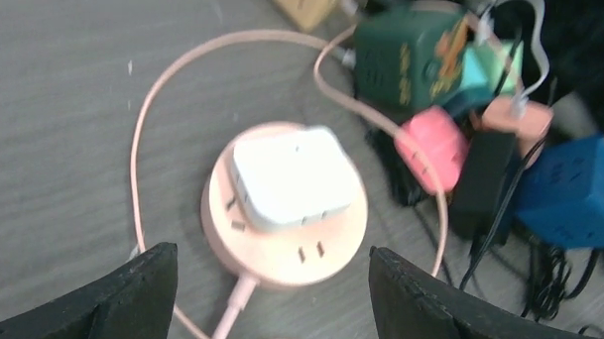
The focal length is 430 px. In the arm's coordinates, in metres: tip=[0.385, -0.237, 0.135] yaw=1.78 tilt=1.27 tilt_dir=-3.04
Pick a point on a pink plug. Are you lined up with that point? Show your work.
Pink plug: pixel (429, 128)
Going straight down, the gripper lands at: (215, 305)
Offset right in the picture ≈ 0.141 m
Offset up in the picture ≈ 0.124 m
Picture right, in the arm's axes = (cos(yaw), sin(yaw)) = (cos(1.78), sin(1.78)) = (-0.208, 0.978)
Picture up, in the arm's axes = (-sin(yaw), cos(yaw)) = (-0.978, -0.208)
Move = offset right × picture right + offset up × picture up = 0.141 × (-0.208, 0.978) + 0.124 × (-0.978, -0.208) = (-0.151, 0.112) m
Target = tip + move = (0.385, -0.237) + (-0.151, 0.112) = (0.234, -0.125) m
Distance to move = √((-0.151)² + 0.112²) = 0.188 m
Lined up (within 0.02 m)? 0.188 ≥ 0.02, so no
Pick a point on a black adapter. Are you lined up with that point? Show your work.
Black adapter: pixel (491, 165)
Going straight down, the gripper lands at: (215, 305)
Offset right in the picture ≈ 0.177 m
Offset up in the picture ≈ 0.094 m
Picture right, in the arm's axes = (cos(yaw), sin(yaw)) = (cos(1.78), sin(1.78)) = (-0.208, 0.978)
Picture up, in the arm's axes = (-sin(yaw), cos(yaw)) = (-0.978, -0.208)
Move = offset right × picture right + offset up × picture up = 0.177 × (-0.208, 0.978) + 0.094 × (-0.978, -0.208) = (-0.129, 0.154) m
Target = tip + move = (0.385, -0.237) + (-0.129, 0.154) = (0.256, -0.083) m
Distance to move = √((-0.129)² + 0.154²) = 0.201 m
Lined up (within 0.02 m)? 0.201 ≥ 0.02, so no
